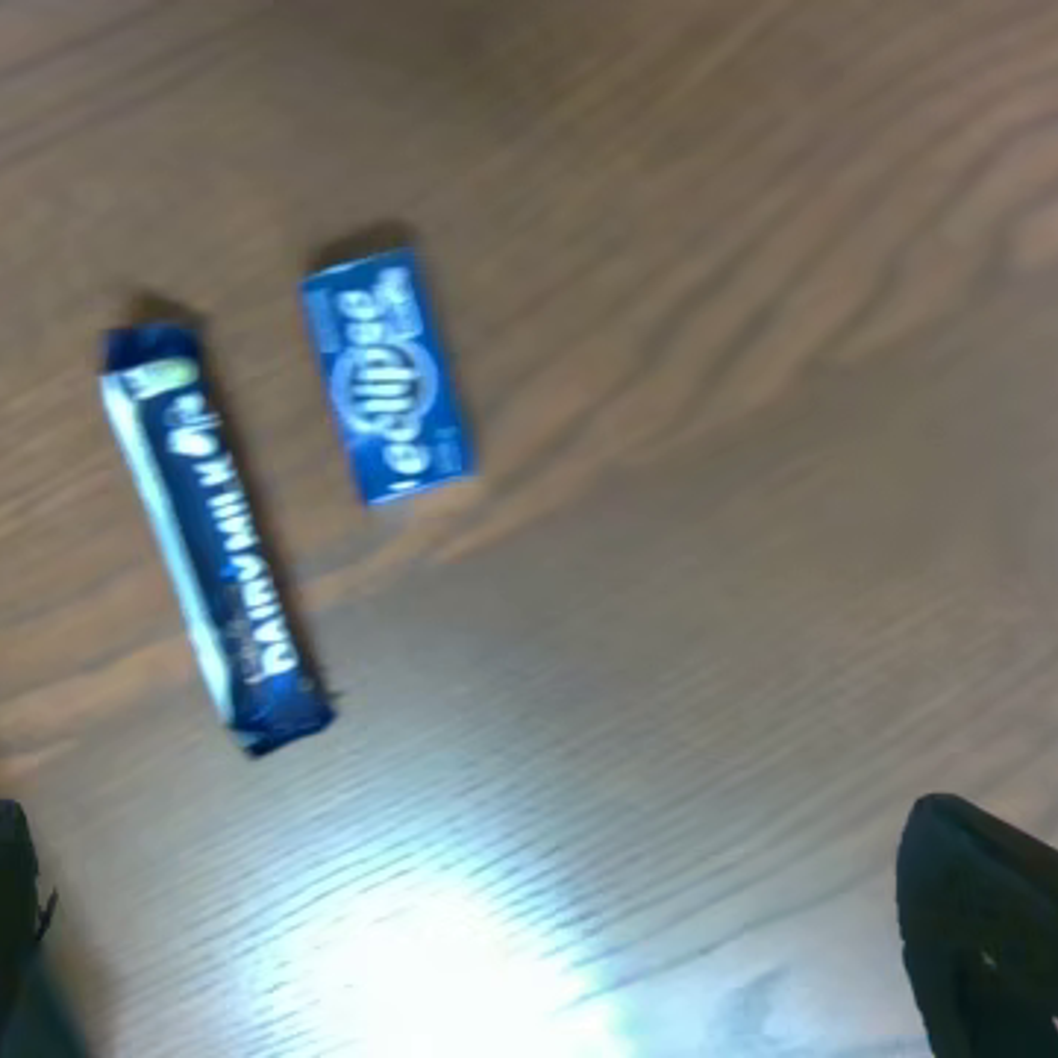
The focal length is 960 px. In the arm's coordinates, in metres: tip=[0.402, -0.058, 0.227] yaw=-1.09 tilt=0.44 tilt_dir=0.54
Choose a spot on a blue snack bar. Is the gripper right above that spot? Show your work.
Blue snack bar: at (257, 671)
Going straight down, the gripper lands at: (475, 634)
Offset right in the picture ≈ -0.070 m
Offset up in the picture ≈ -0.010 m
Picture right, in the arm's axes = (cos(yaw), sin(yaw)) = (cos(-1.09), sin(-1.09)) = (0.462, -0.887)
Picture up, in the arm's axes = (-sin(yaw), cos(yaw)) = (0.887, 0.462)
Move = offset right · picture right + offset up · picture up = -0.070 · (0.462, -0.887) + (-0.010) · (0.887, 0.462) = (-0.041, 0.057) m
Goal = tip + move = (0.402, -0.058) + (-0.041, 0.057) = (0.361, -0.001) m
Length of the move = √((-0.041)² + 0.057²) = 0.070 m
Lined up (within 0.02 m)? 0.070 ≥ 0.02, so no
